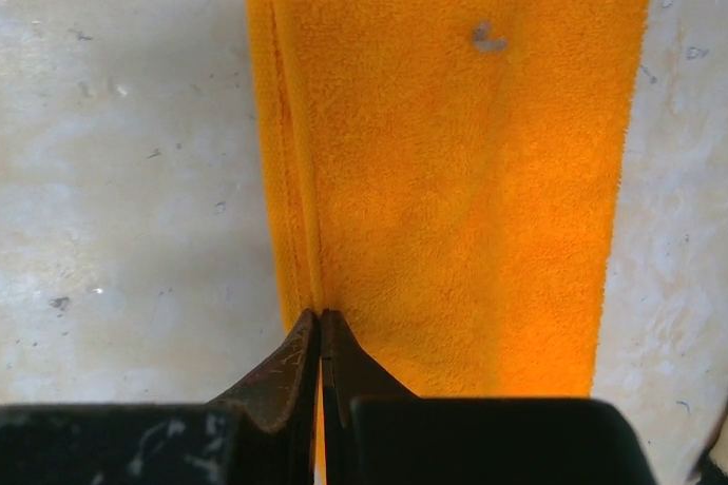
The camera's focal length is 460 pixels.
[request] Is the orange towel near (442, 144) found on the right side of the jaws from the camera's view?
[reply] yes
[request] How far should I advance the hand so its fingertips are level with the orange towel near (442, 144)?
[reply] 35 mm
